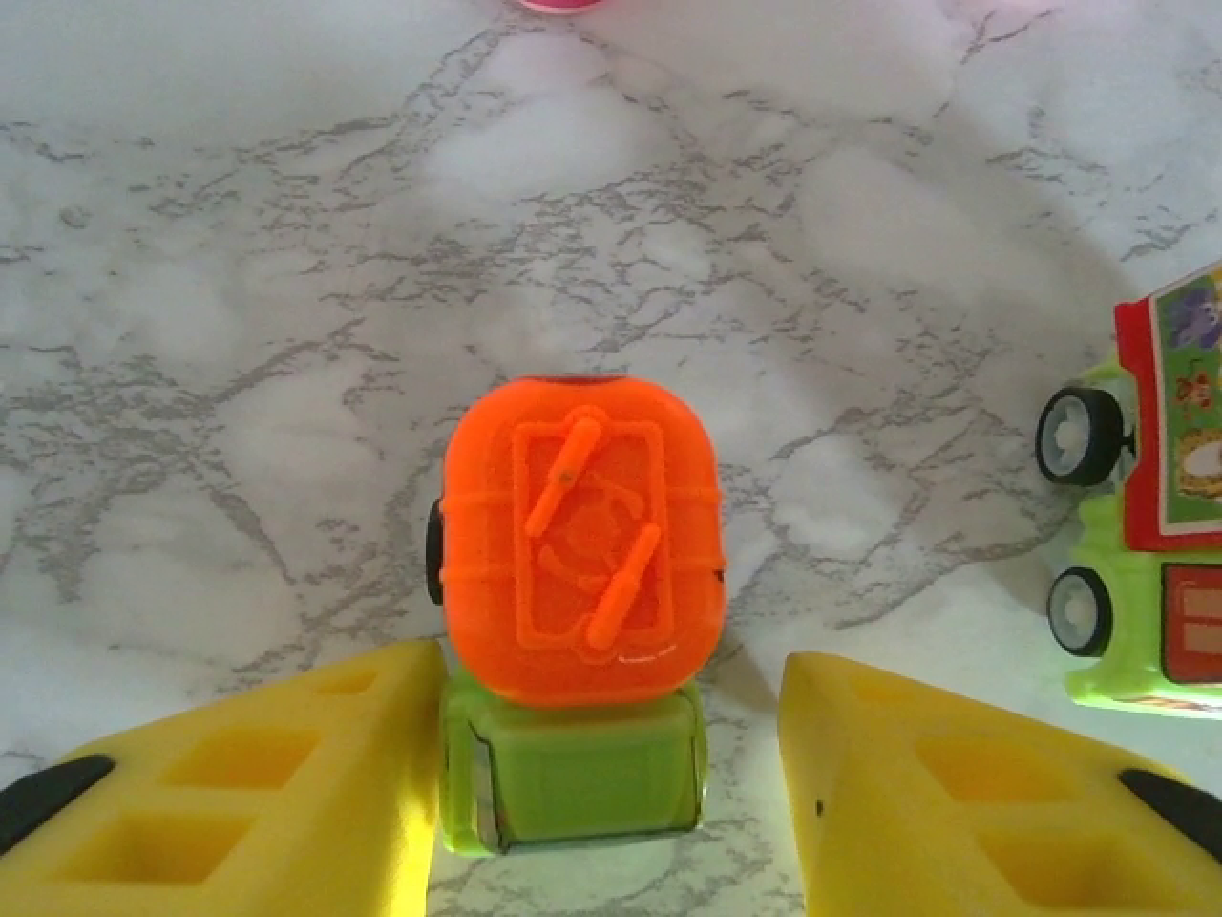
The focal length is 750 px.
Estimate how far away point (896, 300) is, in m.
0.106
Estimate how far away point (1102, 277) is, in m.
0.108
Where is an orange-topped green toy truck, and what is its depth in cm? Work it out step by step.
Location: (575, 524)
Opposite edges: (564, 377), (591, 838)
Span in the image = sqrt((591 - 564)^2 + (838 - 377)^2) = 462 px
Actual span ≈ 4.7 cm
Distance from the camera = focal length * actual span / span in the image = 750 * 4.7 / 462 = 7.6 cm
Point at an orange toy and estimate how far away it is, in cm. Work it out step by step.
Location: (583, 564)
Opposite edges: (583, 377), (583, 703)
Span in the image = 703 - 377 = 326 px
Actual span ≈ 3.3 cm
Distance from the camera = focal length * actual span / span in the image = 750 * 3.3 / 326 = 7.6 cm
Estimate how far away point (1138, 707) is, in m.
0.091
